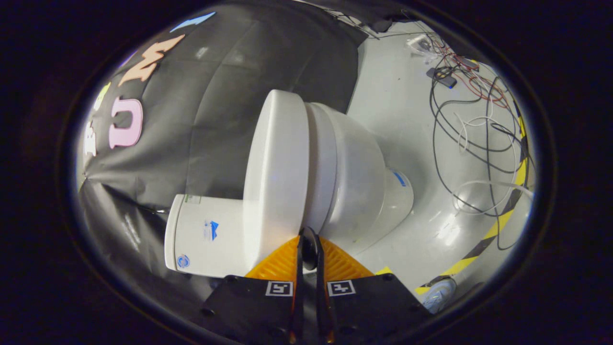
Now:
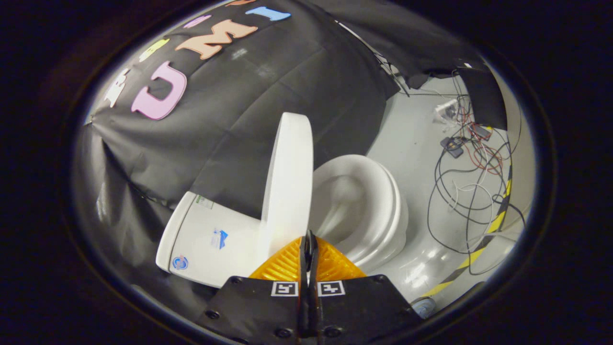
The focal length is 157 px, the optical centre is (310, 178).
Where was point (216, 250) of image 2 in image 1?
[209, 242]
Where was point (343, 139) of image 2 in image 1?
[315, 94]
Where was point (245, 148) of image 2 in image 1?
[216, 135]
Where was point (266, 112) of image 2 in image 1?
[220, 95]
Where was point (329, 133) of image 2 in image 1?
[297, 91]
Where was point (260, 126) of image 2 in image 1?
[220, 109]
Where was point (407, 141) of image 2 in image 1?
[390, 79]
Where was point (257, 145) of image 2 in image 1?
[226, 128]
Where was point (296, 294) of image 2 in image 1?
on the gripper
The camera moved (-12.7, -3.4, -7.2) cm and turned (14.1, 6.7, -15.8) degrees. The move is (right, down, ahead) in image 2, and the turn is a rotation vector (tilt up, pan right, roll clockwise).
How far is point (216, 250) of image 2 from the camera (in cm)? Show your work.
Same point in image 1: (209, 242)
Lens distortion: too large to triangulate
Depth by eye: about 33.5 cm
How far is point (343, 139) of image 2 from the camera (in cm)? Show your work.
Same point in image 1: (315, 94)
Lens distortion: too large to triangulate
Depth by eye: about 78.4 cm
